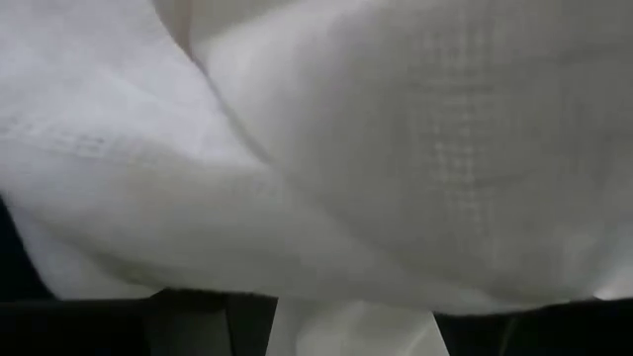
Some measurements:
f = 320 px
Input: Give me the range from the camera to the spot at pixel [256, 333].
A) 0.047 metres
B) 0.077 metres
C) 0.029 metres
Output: B
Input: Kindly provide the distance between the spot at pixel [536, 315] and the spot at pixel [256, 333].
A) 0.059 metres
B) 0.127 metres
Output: A
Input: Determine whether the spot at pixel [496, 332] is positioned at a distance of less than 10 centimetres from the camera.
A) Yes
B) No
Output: A
